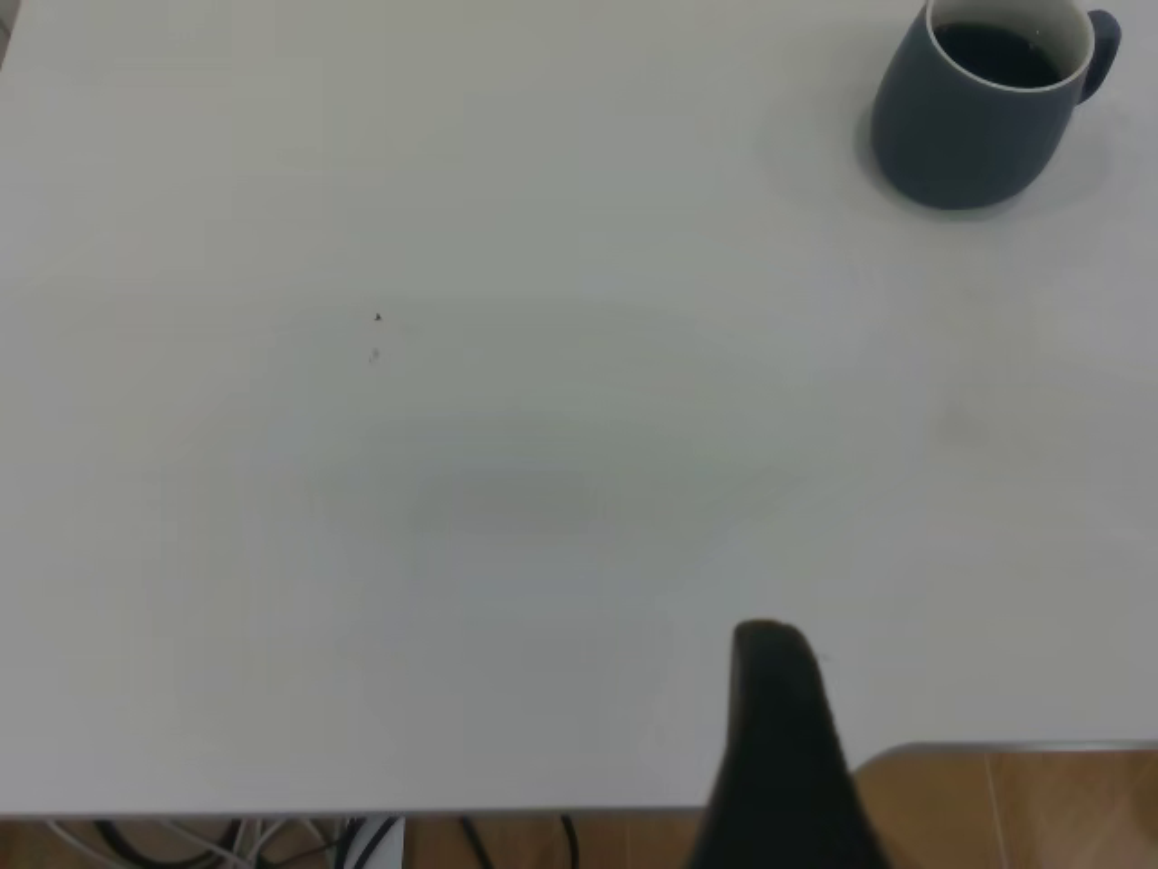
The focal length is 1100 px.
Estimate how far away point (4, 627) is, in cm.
49.0
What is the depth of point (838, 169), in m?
0.608
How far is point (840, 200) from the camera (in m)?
0.599
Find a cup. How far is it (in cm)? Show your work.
Position in the image: (970, 129)
Edge pixels: (898, 47), (1063, 134)
Size in pixels = sqrt((1063 - 898)^2 + (134 - 47)^2) = 187 px
True size: about 9.0 cm
Depth = focal length * true size / size in pixels = 1100 * 9.0 / 187 = 52.9 cm
